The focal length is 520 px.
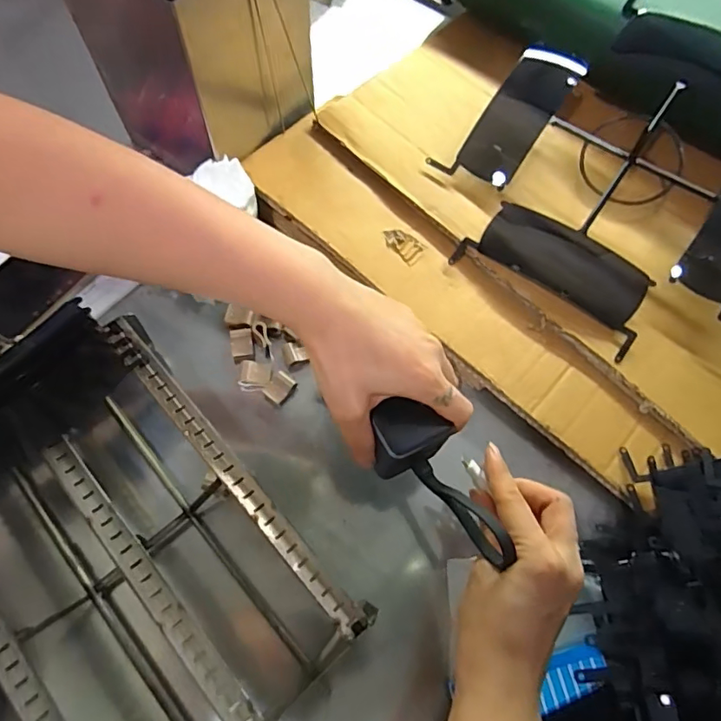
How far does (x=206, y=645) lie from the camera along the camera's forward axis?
328 mm

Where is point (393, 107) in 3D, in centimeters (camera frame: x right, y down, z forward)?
(3.6, -27.3, 56.9)

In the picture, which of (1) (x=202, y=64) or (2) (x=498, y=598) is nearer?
(2) (x=498, y=598)

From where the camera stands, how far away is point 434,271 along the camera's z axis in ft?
1.635

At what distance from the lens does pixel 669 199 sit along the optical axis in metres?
0.525

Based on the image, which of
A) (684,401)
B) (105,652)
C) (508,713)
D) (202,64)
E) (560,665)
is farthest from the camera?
(202,64)

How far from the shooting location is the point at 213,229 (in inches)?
11.37

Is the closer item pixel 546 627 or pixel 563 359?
pixel 546 627

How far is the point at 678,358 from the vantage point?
462 millimetres

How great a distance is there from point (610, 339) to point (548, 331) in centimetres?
5.3

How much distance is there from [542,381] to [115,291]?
15.85 inches

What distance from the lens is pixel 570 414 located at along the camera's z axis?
446mm

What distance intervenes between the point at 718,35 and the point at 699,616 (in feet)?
1.674

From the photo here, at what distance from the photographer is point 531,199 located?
0.514 metres

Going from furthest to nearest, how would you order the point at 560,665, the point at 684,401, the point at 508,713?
the point at 684,401
the point at 560,665
the point at 508,713

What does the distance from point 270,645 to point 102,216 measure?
344mm

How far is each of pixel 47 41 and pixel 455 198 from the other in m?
0.662

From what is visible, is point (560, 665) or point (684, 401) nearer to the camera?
point (560, 665)

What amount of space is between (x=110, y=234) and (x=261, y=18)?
30.7 centimetres

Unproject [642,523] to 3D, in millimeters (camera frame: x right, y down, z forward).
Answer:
(223, 129, 410)

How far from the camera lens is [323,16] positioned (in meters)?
0.772

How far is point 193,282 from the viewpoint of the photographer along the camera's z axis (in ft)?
1.003

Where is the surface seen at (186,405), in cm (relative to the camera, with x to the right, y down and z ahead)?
(-13.3, 3.5, 39.7)
